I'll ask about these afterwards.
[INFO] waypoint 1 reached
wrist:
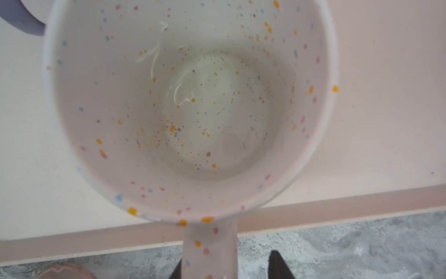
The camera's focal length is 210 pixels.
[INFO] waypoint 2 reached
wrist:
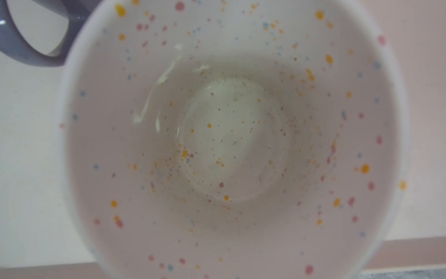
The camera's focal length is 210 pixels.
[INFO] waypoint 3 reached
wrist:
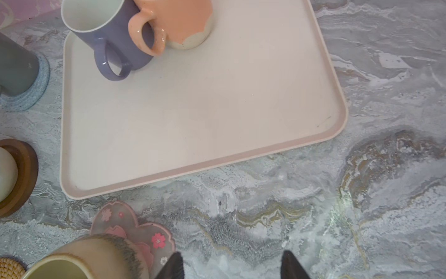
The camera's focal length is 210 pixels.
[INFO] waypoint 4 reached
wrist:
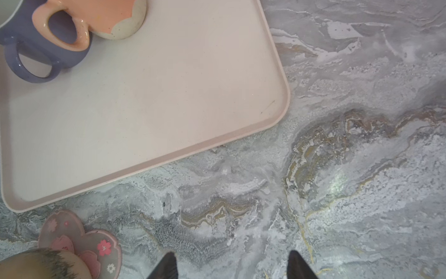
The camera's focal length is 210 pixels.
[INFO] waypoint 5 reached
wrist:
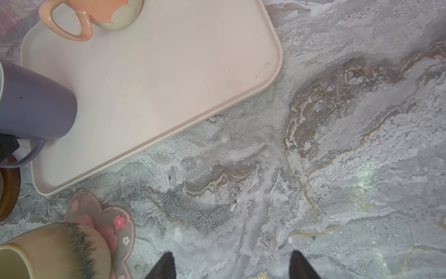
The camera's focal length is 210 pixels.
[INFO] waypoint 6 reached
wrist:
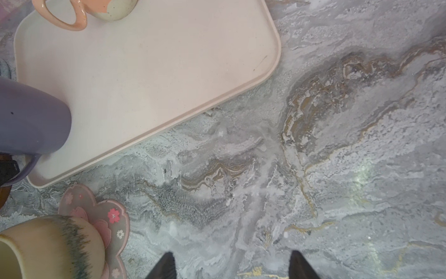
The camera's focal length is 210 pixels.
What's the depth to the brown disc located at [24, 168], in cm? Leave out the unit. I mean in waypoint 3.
31.7
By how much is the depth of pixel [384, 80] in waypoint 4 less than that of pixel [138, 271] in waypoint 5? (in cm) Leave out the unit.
4.0
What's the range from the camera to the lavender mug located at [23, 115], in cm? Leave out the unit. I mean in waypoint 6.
25.3
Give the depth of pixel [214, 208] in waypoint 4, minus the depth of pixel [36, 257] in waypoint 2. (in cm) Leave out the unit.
7.7
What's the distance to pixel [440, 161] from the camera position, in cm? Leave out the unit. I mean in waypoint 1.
14.6
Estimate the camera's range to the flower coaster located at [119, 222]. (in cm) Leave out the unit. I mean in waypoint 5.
27.0
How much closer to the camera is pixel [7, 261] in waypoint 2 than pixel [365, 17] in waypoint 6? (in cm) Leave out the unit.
4.4
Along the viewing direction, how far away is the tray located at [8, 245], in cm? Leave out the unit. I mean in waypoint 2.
15.8
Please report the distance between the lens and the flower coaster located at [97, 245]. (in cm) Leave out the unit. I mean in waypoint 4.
25.6
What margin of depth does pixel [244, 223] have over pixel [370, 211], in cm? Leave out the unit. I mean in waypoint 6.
3.6
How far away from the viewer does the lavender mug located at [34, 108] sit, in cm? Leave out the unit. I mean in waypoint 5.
27.0
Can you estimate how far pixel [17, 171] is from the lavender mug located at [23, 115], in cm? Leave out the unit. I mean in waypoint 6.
6.5
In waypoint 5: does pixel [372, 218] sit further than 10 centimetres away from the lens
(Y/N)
Y
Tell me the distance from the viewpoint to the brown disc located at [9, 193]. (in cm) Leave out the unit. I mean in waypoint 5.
34.0
